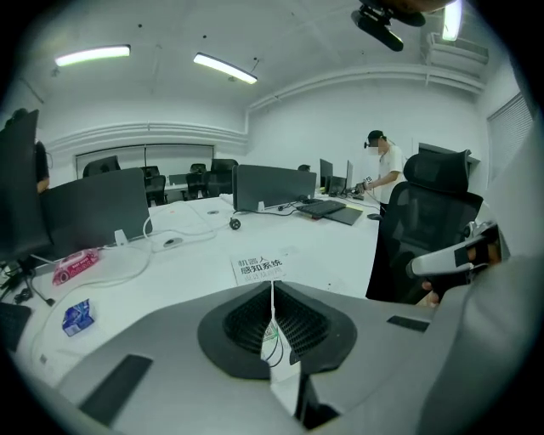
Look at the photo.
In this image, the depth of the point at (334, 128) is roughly 1924 millimetres.
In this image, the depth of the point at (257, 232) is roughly 471 millimetres.
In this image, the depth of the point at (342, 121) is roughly 1789 millimetres.
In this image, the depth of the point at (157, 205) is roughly 1636 millimetres.
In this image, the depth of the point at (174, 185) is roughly 2426 millimetres.
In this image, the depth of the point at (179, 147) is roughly 2528 millimetres.
